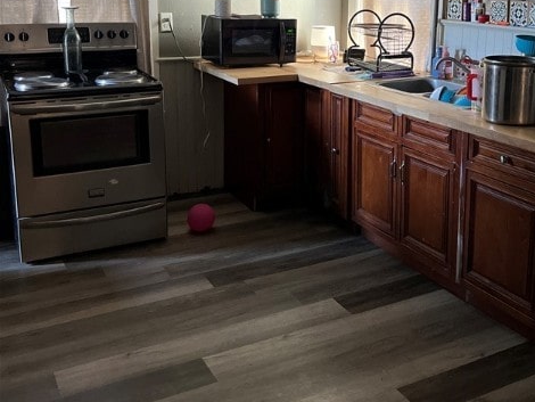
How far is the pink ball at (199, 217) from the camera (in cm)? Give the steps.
Edges: (201, 203), (201, 234)
True span ≈ 17.1 cm
Span in the image = 234 - 203 = 31 px
Focal length ≈ 670 px
Depth = focal length · true span / span in the image = 670 · 17.1 / 31 = 369.6 cm
